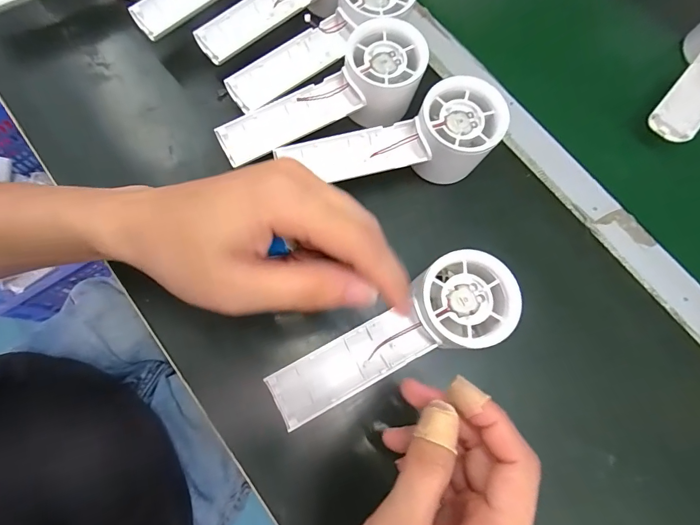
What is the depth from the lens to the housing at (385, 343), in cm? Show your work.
Opposite edges: (271, 395), (515, 278)
Physical span across the line of sight ≈ 17.7 cm
Span in pixels = sqrt((515 - 271)^2 + (395 - 278)^2) = 271 px
Focal length ≈ 400 px
Depth = focal length * physical span / span in pixels = 400 * 17.7 / 271 = 26.1 cm
